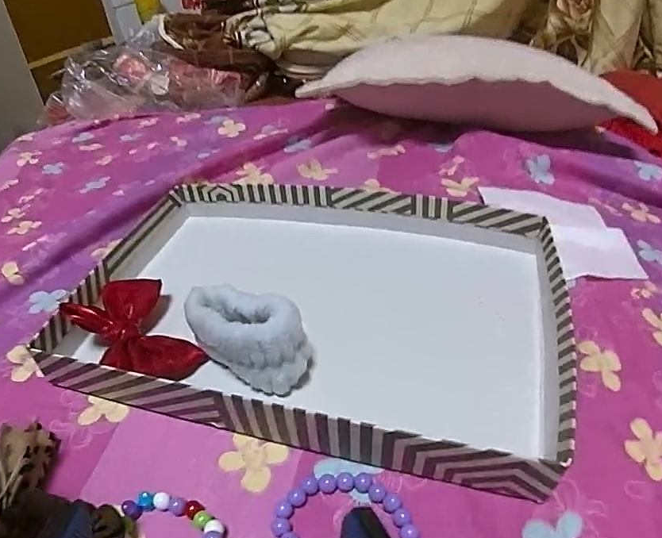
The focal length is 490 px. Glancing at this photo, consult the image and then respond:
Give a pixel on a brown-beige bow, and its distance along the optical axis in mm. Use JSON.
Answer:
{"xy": [14, 472], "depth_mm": 202}

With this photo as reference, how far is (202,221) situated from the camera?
453 mm

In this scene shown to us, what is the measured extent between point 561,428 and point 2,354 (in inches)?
15.90

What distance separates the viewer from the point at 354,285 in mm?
359

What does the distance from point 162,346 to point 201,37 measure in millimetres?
852

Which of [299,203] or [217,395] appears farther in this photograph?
[299,203]

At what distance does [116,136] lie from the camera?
754 mm

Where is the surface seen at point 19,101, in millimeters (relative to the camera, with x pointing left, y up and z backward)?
(1014, 659, -1383)

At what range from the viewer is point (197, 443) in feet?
0.827

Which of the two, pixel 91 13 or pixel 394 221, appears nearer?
pixel 394 221

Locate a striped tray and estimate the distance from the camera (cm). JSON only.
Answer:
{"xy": [311, 432], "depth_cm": 23.1}

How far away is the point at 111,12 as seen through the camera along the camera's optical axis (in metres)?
1.142

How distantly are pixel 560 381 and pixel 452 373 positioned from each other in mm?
68

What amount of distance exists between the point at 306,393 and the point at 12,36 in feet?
5.269

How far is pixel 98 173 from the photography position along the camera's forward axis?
622 mm

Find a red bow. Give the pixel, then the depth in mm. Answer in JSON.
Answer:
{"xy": [161, 357], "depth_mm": 287}

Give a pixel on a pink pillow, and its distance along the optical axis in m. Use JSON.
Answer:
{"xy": [471, 83], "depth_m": 0.510}

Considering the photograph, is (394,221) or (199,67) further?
(199,67)

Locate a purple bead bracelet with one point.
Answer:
(393, 501)

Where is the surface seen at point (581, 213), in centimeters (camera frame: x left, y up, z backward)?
(-25.6, 7.0, -44.7)

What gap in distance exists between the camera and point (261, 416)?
0.236m

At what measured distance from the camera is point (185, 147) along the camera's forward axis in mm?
647

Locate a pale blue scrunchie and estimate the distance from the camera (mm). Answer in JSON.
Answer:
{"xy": [256, 337], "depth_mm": 253}
